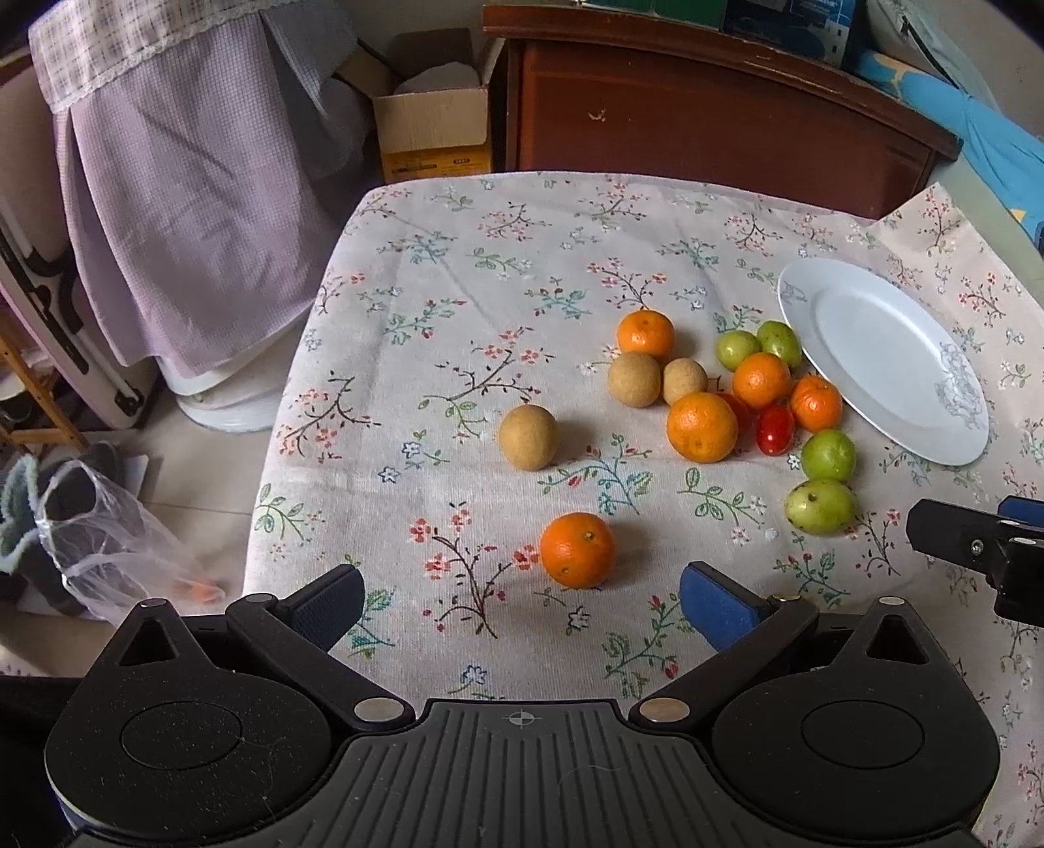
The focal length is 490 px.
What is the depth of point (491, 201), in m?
0.362
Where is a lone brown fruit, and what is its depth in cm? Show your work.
Location: (528, 437)
Endpoints: (528, 404), (528, 471)
Size in pixels = 471 - 404 = 67 px
True size ~ 2.9 cm
Depth = focal length * true size / size in pixels = 490 * 2.9 / 67 = 21.2 cm
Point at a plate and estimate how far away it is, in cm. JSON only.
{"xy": [887, 359], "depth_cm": 28.1}
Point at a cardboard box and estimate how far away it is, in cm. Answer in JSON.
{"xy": [433, 124], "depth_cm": 43.3}
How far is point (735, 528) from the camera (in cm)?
20.7
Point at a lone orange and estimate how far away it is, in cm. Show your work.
Location: (578, 550)
Endpoints: (539, 550), (616, 550)
Size in pixels = 616 - 539 = 77 px
True size ~ 2.9 cm
Depth = focal length * true size / size in pixels = 490 * 2.9 / 77 = 18.5 cm
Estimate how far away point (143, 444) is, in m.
0.600
